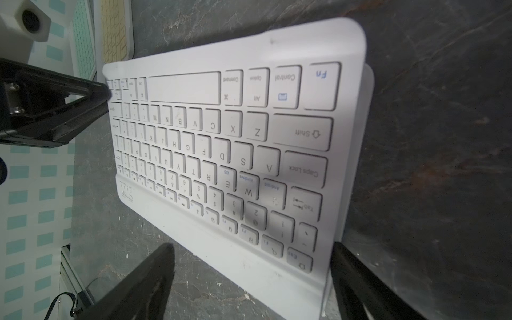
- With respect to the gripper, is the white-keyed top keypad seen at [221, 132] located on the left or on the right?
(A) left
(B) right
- (A)
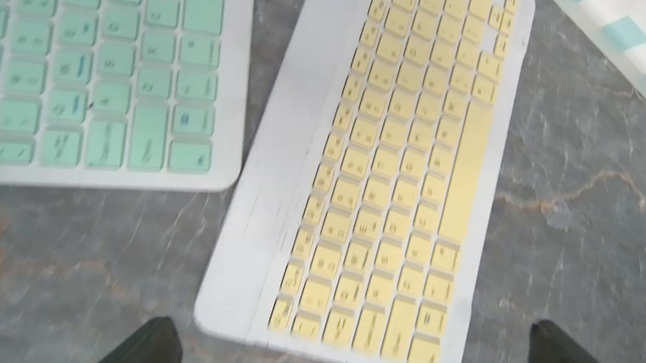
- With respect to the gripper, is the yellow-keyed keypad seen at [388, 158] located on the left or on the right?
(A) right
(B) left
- (A)
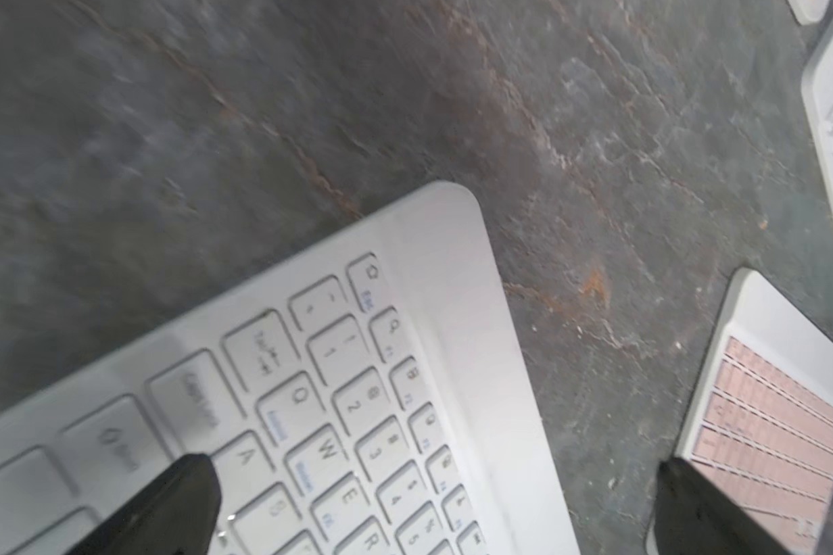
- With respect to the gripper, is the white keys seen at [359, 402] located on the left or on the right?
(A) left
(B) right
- (A)
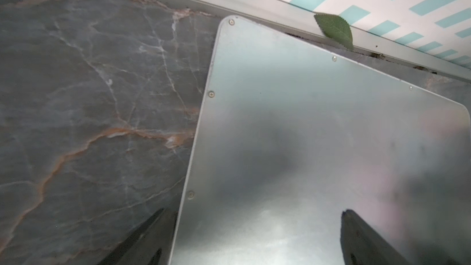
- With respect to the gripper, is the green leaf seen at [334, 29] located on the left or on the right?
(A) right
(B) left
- (A)
